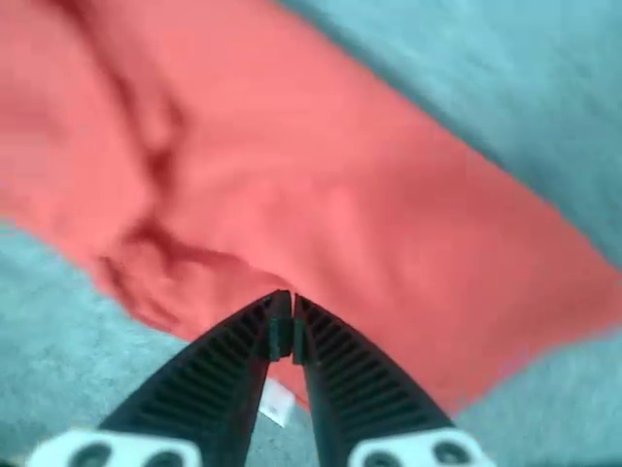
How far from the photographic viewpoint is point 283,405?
0.23 m

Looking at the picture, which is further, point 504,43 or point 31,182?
point 31,182

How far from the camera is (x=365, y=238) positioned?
7.43 inches

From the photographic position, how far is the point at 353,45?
155mm

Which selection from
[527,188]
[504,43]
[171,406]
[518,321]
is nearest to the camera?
[171,406]

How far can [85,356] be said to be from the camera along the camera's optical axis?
0.22 m

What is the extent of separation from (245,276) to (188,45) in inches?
3.82

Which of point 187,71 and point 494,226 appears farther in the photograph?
point 494,226

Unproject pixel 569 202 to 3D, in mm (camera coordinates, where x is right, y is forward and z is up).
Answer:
(101, 180, 13)

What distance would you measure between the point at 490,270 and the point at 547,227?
2.9 cm

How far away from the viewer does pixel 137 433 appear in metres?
0.08

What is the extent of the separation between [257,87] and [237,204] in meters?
0.05

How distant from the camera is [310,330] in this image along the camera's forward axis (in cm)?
11.4

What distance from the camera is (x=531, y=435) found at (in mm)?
239

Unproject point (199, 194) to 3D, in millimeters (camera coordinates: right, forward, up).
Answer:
(-50, 182, 17)

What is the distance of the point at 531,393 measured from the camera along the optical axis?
0.23m

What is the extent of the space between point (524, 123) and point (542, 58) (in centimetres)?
2.3

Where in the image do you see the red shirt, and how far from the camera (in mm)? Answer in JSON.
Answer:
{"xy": [390, 195], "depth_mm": 180}
